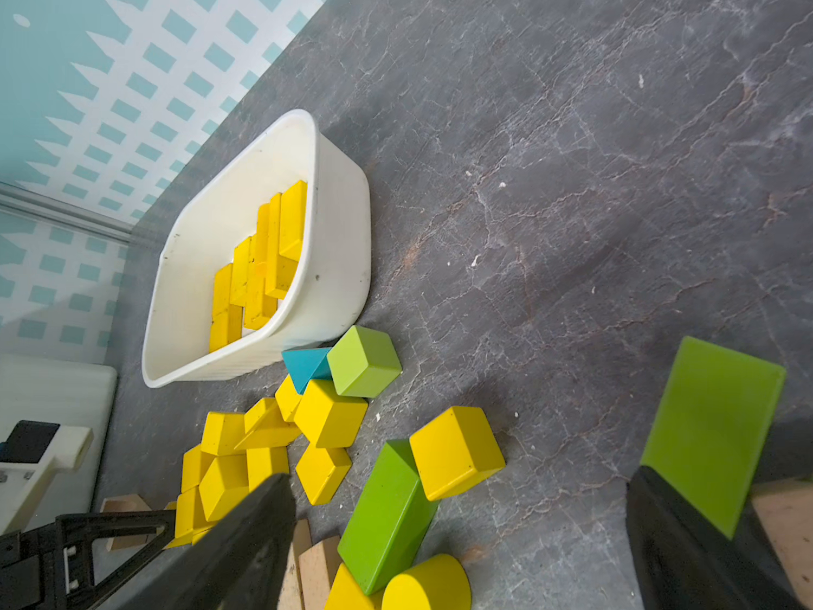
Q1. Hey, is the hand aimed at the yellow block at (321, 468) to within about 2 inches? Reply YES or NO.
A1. NO.

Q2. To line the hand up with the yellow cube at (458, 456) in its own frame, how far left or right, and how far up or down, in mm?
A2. It's 1 millimetre right and 47 millimetres down in the gripper's frame.

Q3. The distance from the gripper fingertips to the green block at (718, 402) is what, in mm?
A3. Looks like 89 millimetres.

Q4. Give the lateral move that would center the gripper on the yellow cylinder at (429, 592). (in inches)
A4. 0.5 inches left, approximately.

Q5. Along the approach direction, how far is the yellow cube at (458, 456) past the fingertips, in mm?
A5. Roughly 55 millimetres.

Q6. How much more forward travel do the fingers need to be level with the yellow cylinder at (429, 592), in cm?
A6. 2.6 centimetres ahead.

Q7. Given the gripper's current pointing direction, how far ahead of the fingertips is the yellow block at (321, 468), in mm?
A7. Close to 100 millimetres.

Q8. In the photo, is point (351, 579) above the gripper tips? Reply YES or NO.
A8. NO.

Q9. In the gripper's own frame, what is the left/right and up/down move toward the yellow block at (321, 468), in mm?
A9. Shift 88 millimetres left and 111 millimetres down.

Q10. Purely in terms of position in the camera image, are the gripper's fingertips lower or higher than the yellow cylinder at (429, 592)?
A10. In the camera image, the gripper's fingertips appear higher than the yellow cylinder at (429, 592).

